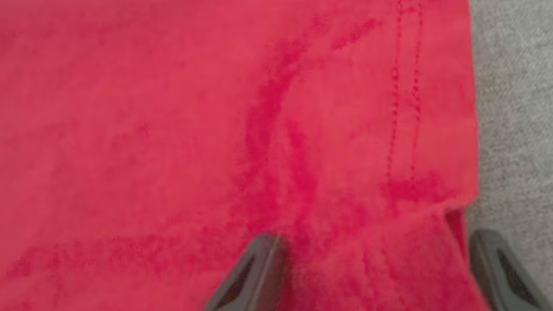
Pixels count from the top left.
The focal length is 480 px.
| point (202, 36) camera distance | 6.3 in. |
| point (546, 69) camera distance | 4.3 in. |
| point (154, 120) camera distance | 5.9 in. |
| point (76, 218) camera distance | 5.7 in. |
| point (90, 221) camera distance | 5.6 in. |
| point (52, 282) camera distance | 5.4 in. |
